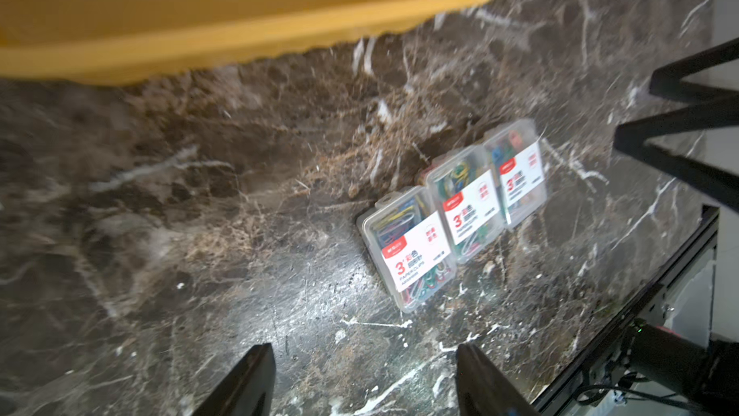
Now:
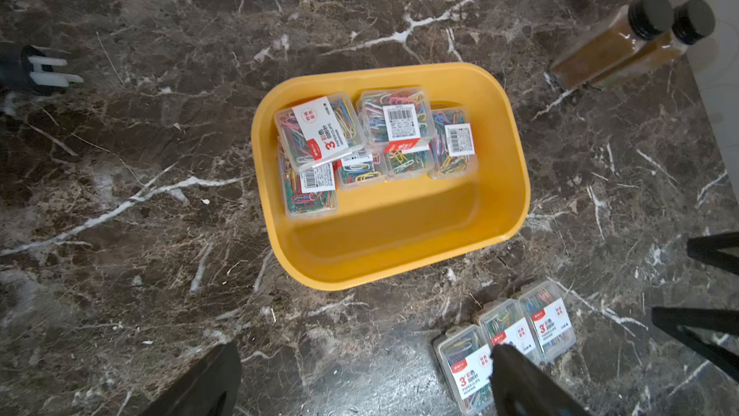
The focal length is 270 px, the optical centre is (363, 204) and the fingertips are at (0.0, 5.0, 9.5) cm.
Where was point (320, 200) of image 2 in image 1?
out of view
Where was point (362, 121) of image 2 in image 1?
out of view
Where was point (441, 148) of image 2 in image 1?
out of view
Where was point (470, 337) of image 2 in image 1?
[412, 205]
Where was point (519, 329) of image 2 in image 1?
[480, 188]
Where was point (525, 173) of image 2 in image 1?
out of view
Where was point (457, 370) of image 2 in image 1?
[391, 253]
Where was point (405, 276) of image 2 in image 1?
[302, 109]
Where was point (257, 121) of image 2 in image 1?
out of view
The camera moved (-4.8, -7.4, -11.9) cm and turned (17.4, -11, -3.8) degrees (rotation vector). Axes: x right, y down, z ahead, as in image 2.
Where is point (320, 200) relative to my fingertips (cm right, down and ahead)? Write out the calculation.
Match in image 1: out of view, so can't triangulate
Estimated depth: about 25.1 cm
Right of the camera = (x - centre x) * depth / focal length = (320 - 363) * 25.1 / 270 = -4.0 cm
Down from the camera = (y - centre y) * depth / focal length = (200 - 204) * 25.1 / 270 = -0.4 cm
From the fingertips = (right, down, depth) - fingertips = (-4.0, -0.4, 25.1) - (0.0, 5.0, 9.5) = (-4.0, -5.4, 15.6) cm
Would closing now pinch that exact spot? no
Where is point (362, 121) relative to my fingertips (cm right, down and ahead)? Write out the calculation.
Match in image 1: out of view, so can't triangulate
Estimated depth: about 24.8 cm
Right of the camera: about -0.1 cm
Down from the camera: about -7.1 cm
From the fingertips = (right, down, depth) - fingertips = (-0.1, -7.1, 24.8) - (0.0, 5.0, 9.5) = (-0.1, -12.1, 15.3) cm
Would closing now pinch that exact spot? no
